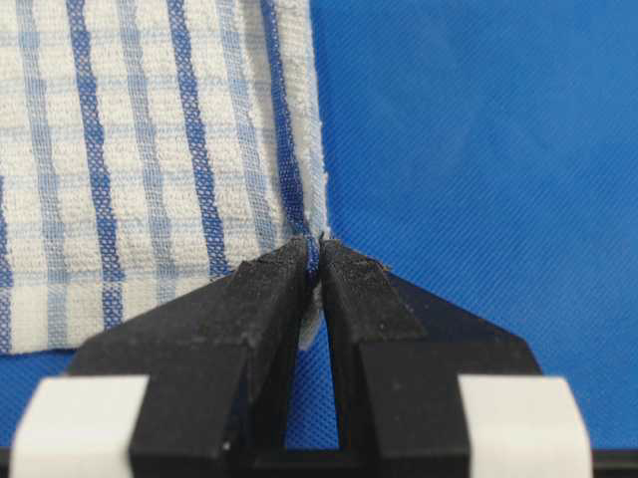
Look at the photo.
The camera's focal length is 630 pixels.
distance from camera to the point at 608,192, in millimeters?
191 mm
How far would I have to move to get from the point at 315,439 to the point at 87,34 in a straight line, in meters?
0.128 m
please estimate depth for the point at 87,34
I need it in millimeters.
176 mm
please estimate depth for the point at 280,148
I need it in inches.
7.0 in
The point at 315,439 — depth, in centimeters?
17.1 cm
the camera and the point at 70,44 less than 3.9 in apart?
no
